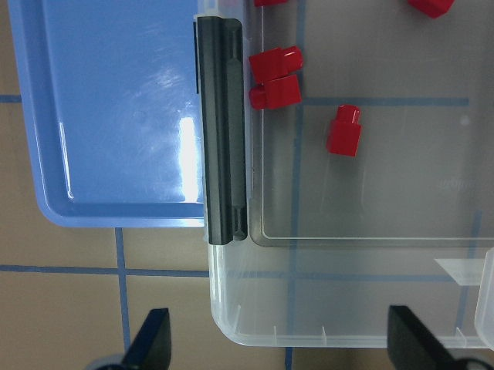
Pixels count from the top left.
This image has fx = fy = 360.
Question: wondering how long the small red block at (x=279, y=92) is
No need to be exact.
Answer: 2 inches.

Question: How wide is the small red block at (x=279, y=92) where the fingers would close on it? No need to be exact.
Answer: 1 inch.

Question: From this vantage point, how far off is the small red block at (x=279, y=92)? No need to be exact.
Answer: 16 inches.

